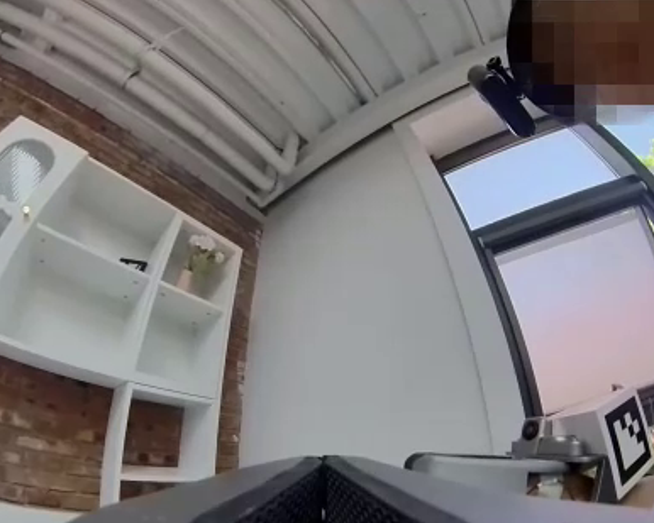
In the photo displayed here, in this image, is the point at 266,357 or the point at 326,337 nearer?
the point at 326,337

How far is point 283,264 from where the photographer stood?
1478mm

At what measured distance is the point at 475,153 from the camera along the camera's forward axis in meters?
1.493

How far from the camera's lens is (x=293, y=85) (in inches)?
61.36

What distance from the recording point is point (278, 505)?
0.053 meters

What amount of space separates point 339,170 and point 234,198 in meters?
0.737

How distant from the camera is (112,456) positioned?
43.6 cm

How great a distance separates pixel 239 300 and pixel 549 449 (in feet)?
4.797

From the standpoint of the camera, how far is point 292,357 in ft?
3.510

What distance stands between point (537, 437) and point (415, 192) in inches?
45.19

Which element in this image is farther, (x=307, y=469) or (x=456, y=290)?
(x=456, y=290)

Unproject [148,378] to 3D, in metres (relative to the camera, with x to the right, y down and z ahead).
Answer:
(-0.517, 0.310, 0.586)

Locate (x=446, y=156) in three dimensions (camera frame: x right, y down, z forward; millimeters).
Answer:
(772, -716, 1613)

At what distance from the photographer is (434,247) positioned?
3.109 feet

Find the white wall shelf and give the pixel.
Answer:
[83,290]

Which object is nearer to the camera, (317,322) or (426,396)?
(426,396)

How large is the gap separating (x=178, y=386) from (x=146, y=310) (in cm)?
25.8

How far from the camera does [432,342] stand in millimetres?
755
